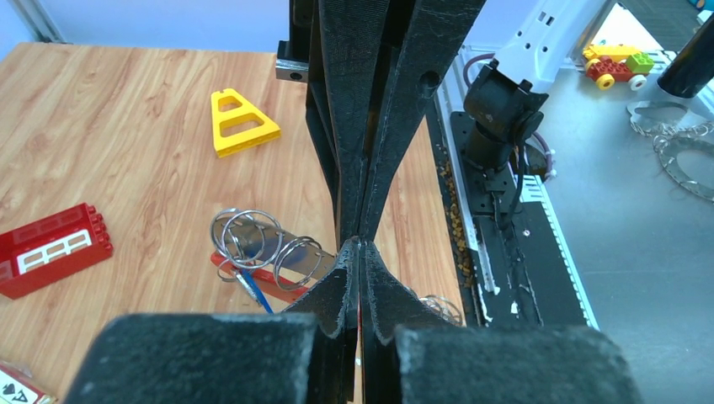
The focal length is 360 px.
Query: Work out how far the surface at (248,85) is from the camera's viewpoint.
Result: 61 cm
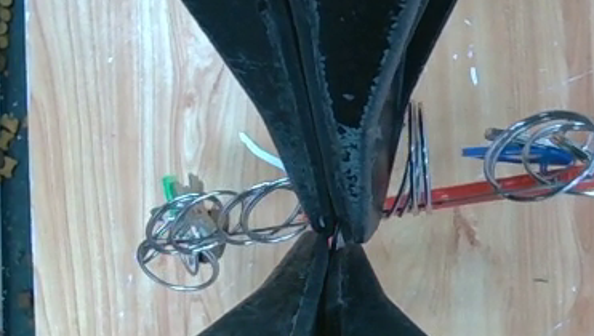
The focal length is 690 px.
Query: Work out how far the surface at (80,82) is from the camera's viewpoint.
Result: 33 cm
